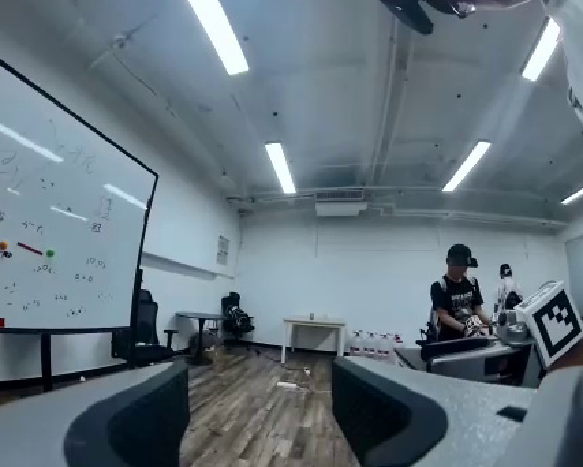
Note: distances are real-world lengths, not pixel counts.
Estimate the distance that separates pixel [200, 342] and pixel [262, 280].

6.8 ft

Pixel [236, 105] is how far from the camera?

8.3 ft

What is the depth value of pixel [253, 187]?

14.5 ft

